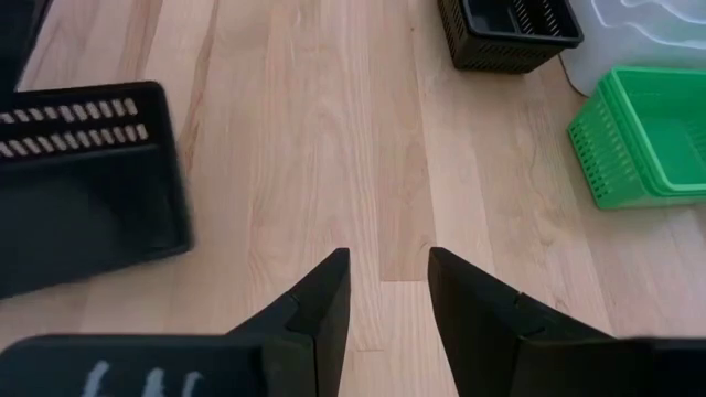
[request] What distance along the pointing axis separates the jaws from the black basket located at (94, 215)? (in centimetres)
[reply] 11.4
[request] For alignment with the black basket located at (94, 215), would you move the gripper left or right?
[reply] left
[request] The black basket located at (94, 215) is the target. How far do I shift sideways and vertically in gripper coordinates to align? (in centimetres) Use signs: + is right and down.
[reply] -17.7, 3.3
